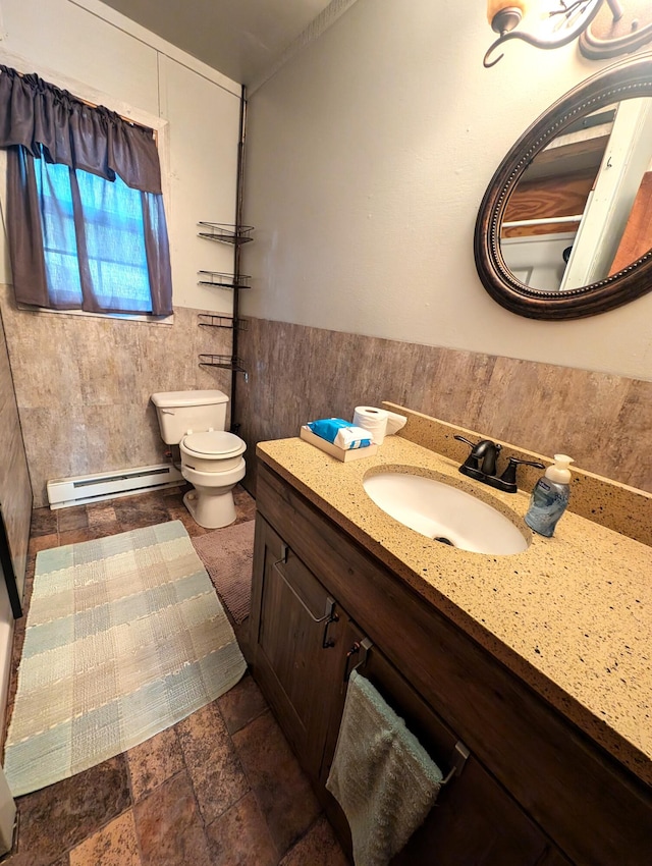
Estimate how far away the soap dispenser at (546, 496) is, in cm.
68.6
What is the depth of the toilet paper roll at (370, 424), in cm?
105.7
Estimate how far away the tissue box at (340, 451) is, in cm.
97.1
